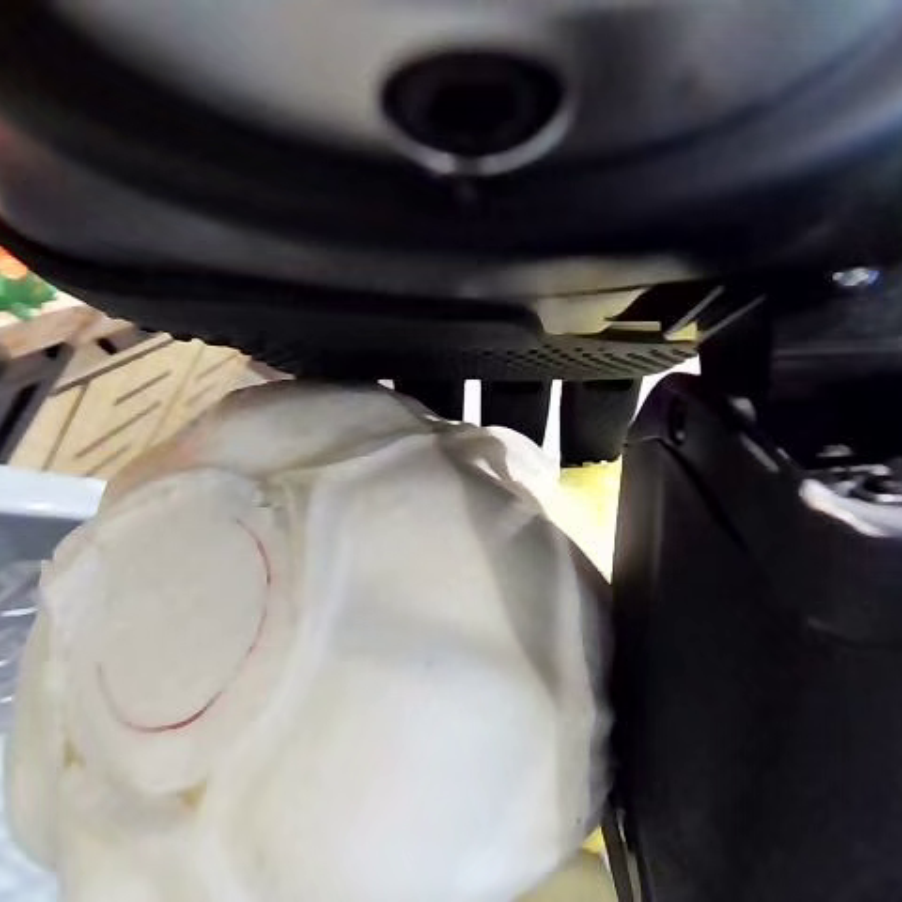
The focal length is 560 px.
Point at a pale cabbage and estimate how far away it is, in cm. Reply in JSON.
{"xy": [316, 677], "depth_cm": 6.2}
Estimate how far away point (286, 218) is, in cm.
4.8
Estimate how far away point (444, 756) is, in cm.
6.1
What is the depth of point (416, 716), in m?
0.06
